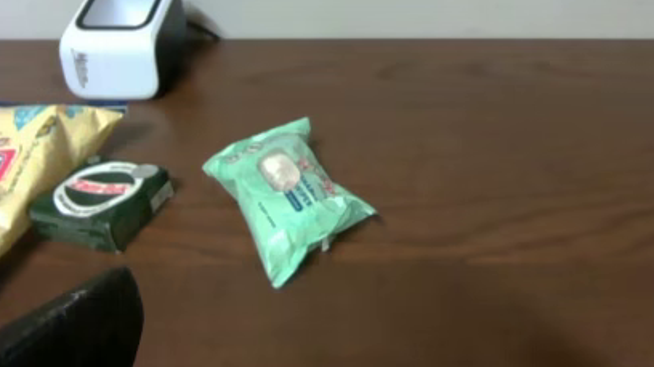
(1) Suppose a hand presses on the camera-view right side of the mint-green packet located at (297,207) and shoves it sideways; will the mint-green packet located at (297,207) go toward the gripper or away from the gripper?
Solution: Away from the gripper.
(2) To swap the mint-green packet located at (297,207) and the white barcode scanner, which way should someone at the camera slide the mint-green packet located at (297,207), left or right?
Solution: Left.
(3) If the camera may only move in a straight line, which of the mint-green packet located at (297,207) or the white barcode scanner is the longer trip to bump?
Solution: The white barcode scanner.
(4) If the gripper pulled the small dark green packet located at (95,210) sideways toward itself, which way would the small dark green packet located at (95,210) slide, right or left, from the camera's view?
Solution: Right.
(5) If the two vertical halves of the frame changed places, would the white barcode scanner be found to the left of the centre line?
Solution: No.
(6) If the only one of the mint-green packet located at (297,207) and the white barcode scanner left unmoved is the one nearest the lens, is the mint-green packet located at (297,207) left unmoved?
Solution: Yes.
